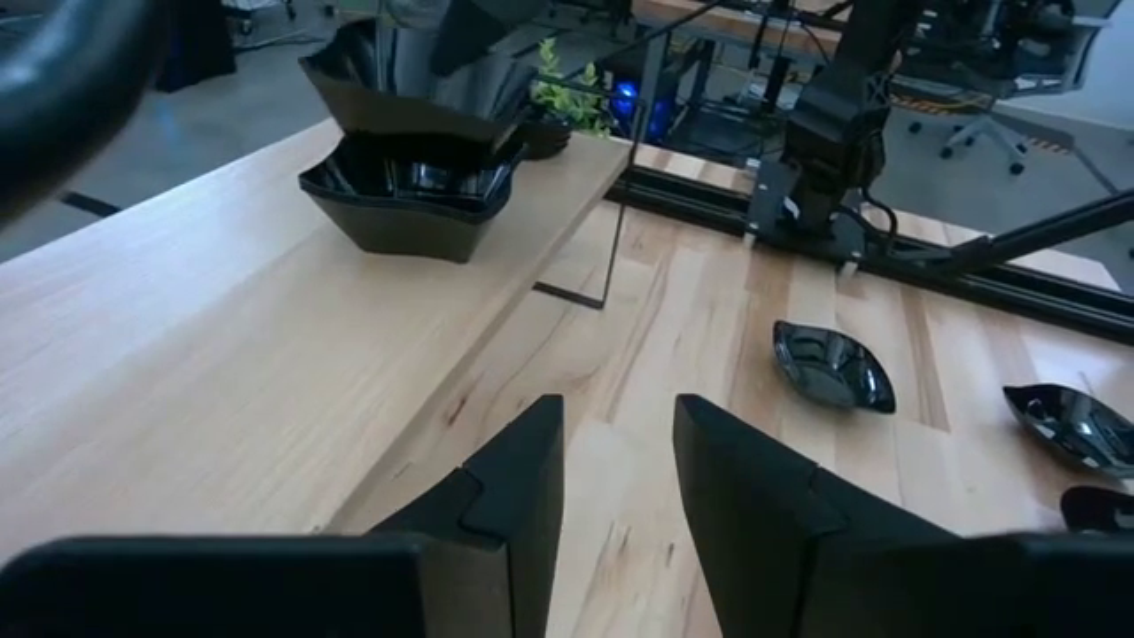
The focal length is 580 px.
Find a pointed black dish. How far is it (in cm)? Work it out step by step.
Location: (828, 364)
Endpoints: (777, 357), (888, 379)
Span in pixels = sqrt((888 - 777)**2 + (379 - 357)**2) = 113 px
Physical span ~ 8.2 cm
Distance = focal length * physical span / span in pixels = 580 * 8.2 / 113 = 42.1 cm
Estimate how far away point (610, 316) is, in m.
0.50
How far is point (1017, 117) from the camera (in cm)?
355.3
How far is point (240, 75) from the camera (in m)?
3.09
